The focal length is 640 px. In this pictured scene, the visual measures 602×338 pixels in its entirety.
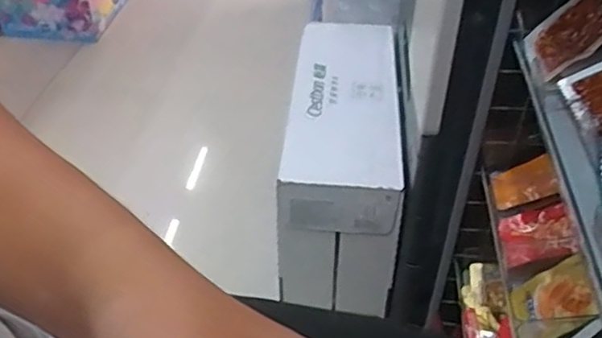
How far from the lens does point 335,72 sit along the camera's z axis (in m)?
1.161

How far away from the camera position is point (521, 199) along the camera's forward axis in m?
0.741

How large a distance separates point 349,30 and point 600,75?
749mm

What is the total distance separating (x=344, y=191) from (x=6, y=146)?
68.7 cm

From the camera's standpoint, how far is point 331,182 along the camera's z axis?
936 millimetres

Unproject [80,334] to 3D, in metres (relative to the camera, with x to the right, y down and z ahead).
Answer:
(-0.086, 0.064, 0.250)

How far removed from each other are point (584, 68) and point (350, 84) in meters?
0.559

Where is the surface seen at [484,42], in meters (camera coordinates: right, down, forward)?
(0.212, -0.146, 0.743)

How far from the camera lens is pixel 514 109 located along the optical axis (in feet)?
2.508

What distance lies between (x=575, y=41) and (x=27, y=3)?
174.8 centimetres

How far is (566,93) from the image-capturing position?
604 mm

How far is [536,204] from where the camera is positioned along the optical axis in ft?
2.335

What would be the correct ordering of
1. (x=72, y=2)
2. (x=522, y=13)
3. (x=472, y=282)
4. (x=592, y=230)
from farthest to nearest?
(x=72, y=2) > (x=472, y=282) > (x=522, y=13) > (x=592, y=230)

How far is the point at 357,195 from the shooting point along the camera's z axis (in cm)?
93.8

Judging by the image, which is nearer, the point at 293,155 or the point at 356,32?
the point at 293,155

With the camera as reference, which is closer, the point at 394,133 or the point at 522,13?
the point at 522,13

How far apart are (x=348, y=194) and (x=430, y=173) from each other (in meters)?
0.128

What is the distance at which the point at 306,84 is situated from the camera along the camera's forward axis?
114.3cm

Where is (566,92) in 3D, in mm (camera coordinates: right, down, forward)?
(250, -71, 604)

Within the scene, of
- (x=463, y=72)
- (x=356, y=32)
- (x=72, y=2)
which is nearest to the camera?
(x=463, y=72)

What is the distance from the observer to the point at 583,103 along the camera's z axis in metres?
0.567

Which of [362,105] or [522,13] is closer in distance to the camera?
[522,13]

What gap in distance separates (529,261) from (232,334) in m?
0.505
